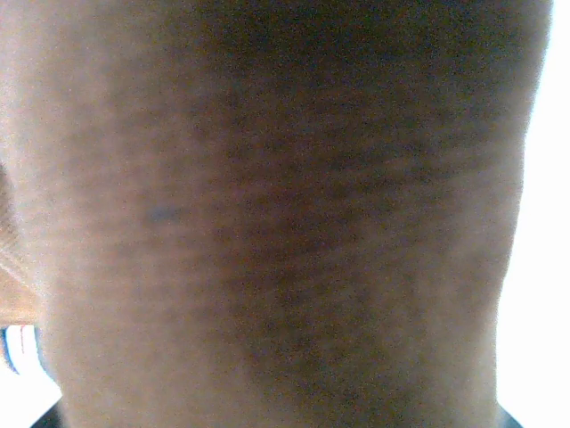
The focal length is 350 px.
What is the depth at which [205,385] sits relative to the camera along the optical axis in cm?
5.4
